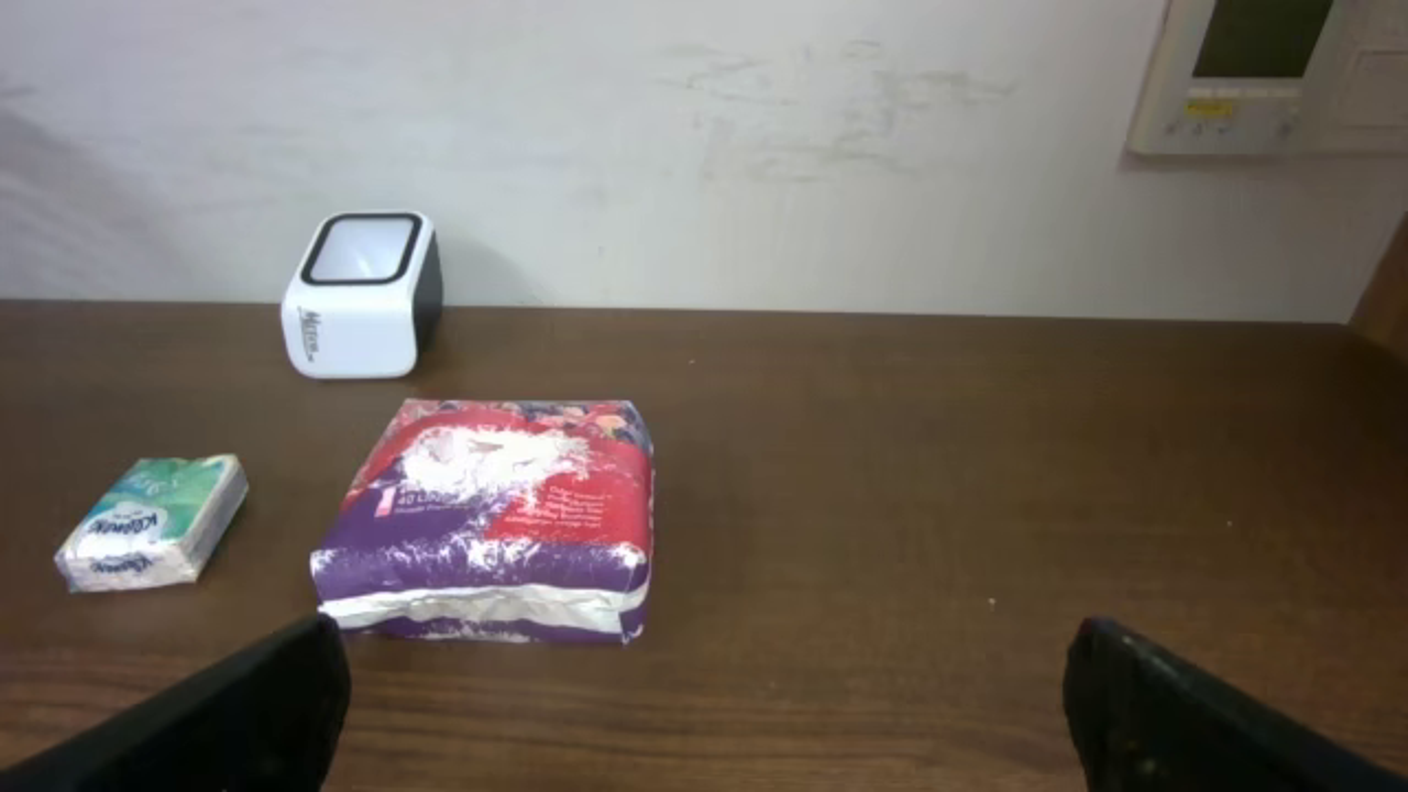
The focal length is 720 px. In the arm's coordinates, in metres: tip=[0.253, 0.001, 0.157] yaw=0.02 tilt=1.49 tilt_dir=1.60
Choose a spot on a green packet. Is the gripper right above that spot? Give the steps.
Green packet: at (144, 540)
Spot straight below the gripper: below the picture
Gap right in the picture ≈ -0.254 m
Gap up in the picture ≈ 0.180 m
Picture right, in the arm's axes = (cos(yaw), sin(yaw)) = (cos(0.02), sin(0.02)) = (1.000, 0.020)
Picture up, in the arm's axes = (-sin(yaw), cos(yaw)) = (-0.020, 1.000)
Move = gap right · picture right + gap up · picture up = -0.254 · (1.000, 0.020) + 0.180 · (-0.020, 1.000) = (-0.258, 0.175) m
Goal = tip + move = (0.253, 0.001) + (-0.258, 0.175) = (-0.005, 0.176) m
Length of the move = √((-0.258)² + 0.175²) = 0.312 m
Lined up (within 0.02 m)? 0.312 ≥ 0.02, so no
